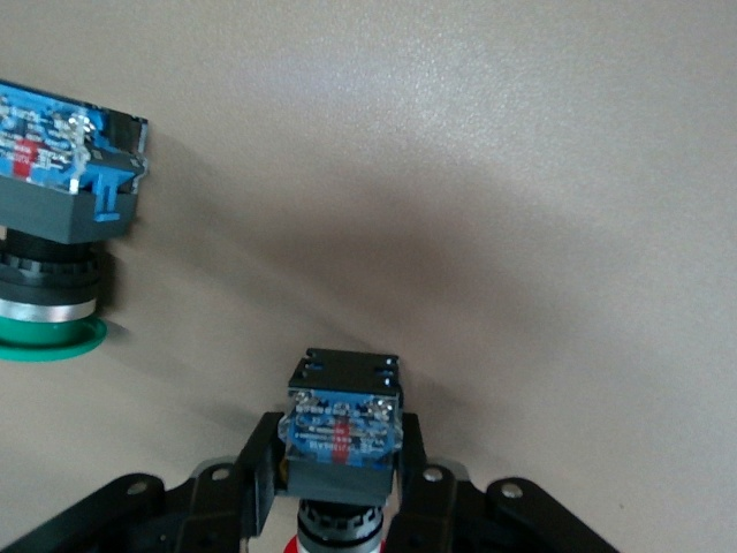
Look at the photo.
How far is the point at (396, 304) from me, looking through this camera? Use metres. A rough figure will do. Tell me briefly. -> The distance from the camera to the point at (396, 304) is 0.15 m.
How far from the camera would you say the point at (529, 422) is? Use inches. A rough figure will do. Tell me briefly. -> In camera coordinates, the point at (529, 422) has a depth of 6 in.
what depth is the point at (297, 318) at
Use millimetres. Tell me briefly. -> The point at (297, 318) is at a depth of 153 mm.
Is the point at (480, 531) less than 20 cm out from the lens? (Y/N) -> Y.
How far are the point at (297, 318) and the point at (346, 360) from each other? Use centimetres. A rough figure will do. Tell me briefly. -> Measured point to point, the point at (297, 318) and the point at (346, 360) are 2 cm apart.
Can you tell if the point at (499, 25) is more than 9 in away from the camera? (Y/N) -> N.
